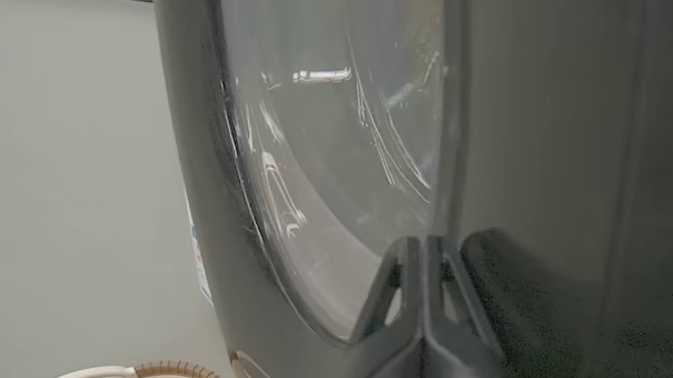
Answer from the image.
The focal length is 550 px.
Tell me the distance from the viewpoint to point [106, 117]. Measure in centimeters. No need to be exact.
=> 102 cm from the camera.
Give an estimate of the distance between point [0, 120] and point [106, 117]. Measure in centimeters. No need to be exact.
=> They're about 16 cm apart.
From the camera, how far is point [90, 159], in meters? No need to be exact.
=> Close to 0.93 m.
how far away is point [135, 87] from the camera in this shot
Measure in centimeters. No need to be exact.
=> Approximately 112 cm.
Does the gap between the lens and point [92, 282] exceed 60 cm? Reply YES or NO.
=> YES.
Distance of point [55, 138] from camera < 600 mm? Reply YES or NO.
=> NO.
